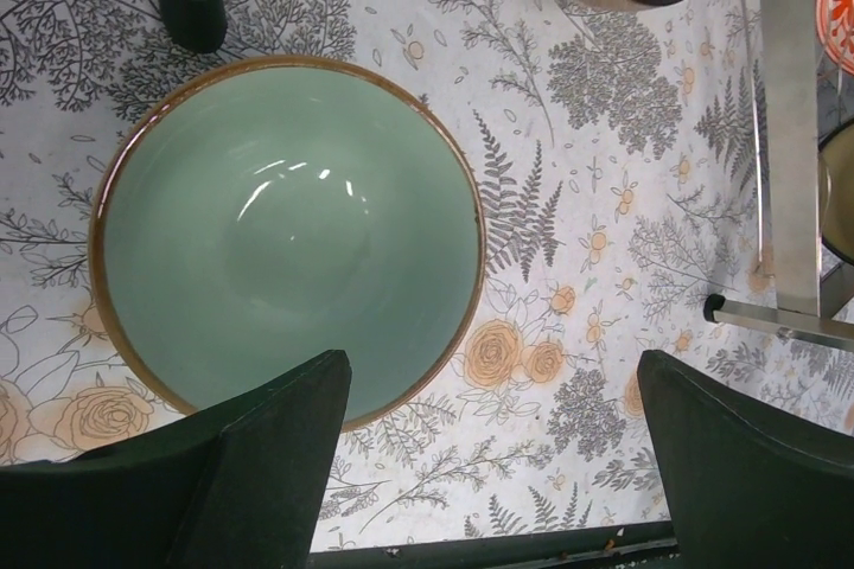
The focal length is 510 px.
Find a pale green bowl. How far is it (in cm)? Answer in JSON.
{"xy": [286, 237], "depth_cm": 19.2}
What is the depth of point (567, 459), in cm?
34.4
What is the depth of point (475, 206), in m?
0.19
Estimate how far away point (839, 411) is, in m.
0.64
